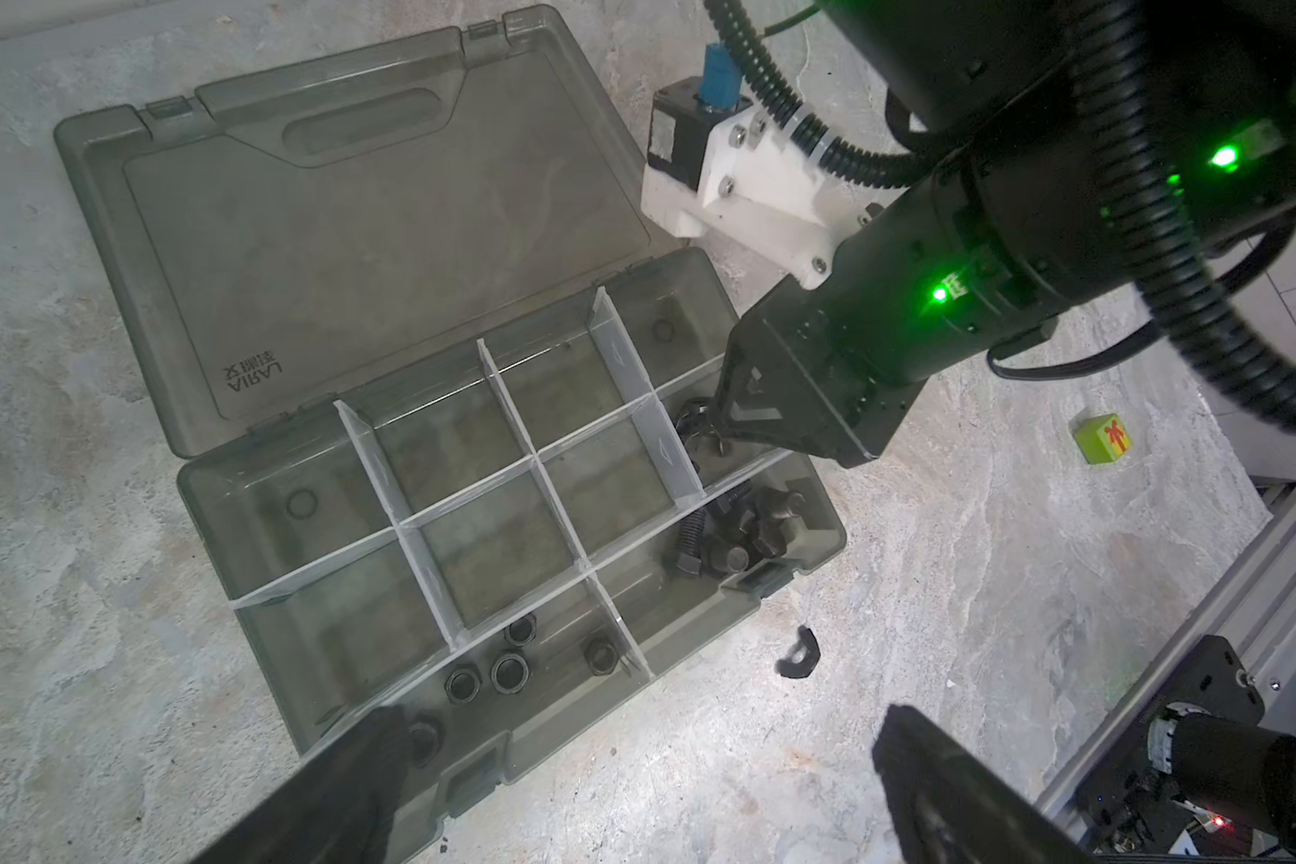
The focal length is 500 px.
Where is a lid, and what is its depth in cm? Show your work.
Position in the image: (335, 213)
Edges: (115, 294), (601, 86)
Span in pixels = √((601 − 115)² + (294 − 86)²) = 529 px
Actual span ≈ 30.6 cm
Distance from the camera = focal length × actual span ÷ span in pixels = 500 × 30.6 ÷ 529 = 28.9 cm
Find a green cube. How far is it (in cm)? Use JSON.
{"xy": [1105, 440], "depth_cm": 41.2}
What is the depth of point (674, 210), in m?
0.214
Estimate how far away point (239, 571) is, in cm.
23.6
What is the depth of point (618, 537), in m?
0.317
